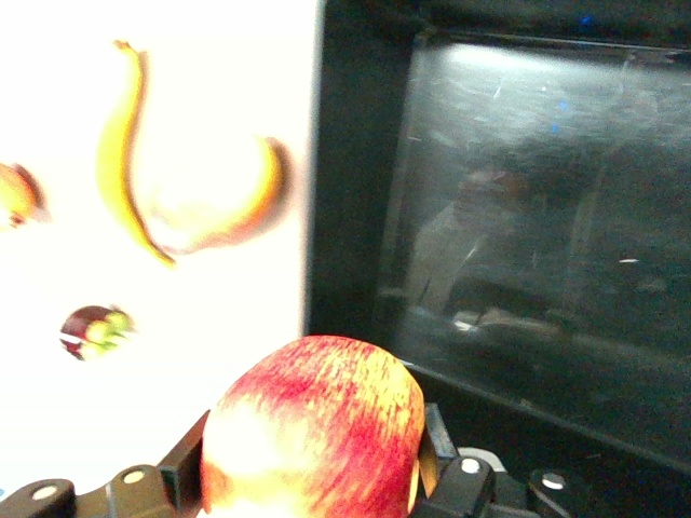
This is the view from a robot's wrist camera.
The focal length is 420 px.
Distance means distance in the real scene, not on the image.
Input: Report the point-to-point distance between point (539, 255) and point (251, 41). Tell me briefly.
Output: roughly 224 mm
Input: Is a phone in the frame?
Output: no
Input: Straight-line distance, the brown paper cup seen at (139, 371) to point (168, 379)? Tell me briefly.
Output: There isn't a brown paper cup in this view.
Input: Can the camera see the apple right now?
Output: yes
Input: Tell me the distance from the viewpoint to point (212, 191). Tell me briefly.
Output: Estimated at 266 mm.
